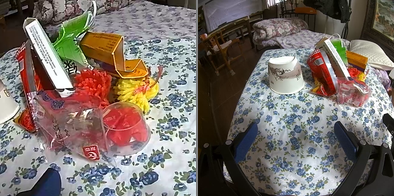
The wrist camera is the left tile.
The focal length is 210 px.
* **depth reading for the spot at pixel column 175, row 66:** 325 millimetres.
* **deeper of the wrapper at column 68, row 124 and the spot at pixel column 173, row 123:** The spot at pixel column 173, row 123.
* **camera-to-spot at pixel column 160, row 15 distance:** 1195 millimetres.
* **line length the wrapper at column 68, row 124 to the spot at pixel column 11, row 180:** 96 millimetres.
* **the spot at pixel column 165, row 109 / the spot at pixel column 173, row 123 distance:** 25 millimetres.
* **Euclidean distance the spot at pixel column 65, row 72 to the spot at pixel column 160, row 15:** 1159 millimetres.
* **viewer distance to the spot at pixel column 65, row 72:** 225 millimetres.
* **depth to the spot at pixel column 137, row 136:** 190 millimetres.
